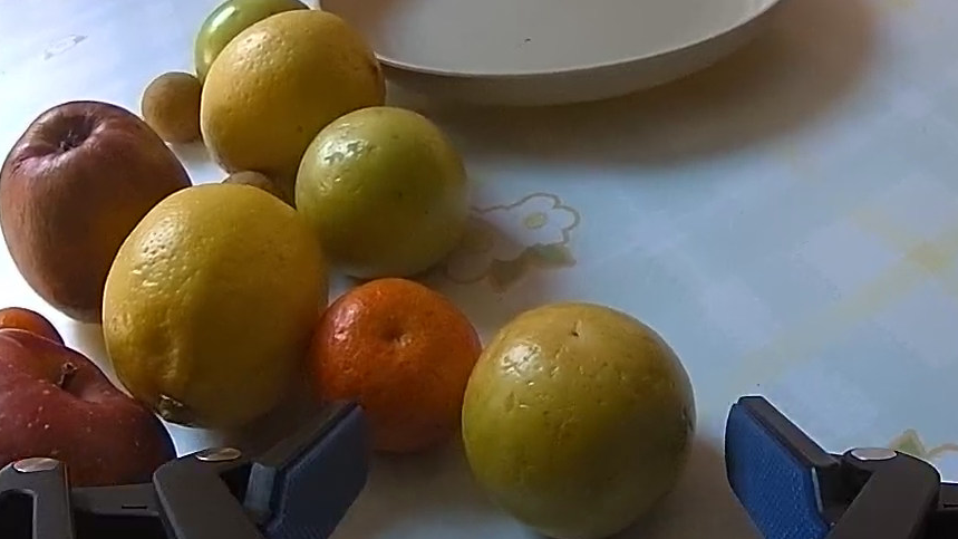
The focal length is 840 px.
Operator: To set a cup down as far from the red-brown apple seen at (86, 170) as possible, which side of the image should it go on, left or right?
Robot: Right.
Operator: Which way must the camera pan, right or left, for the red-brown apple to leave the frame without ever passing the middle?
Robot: Right.
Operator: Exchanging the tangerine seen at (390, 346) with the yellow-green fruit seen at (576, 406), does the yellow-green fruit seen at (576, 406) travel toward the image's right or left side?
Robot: Left.
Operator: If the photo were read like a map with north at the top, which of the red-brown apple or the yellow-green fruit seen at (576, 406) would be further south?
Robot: The yellow-green fruit.
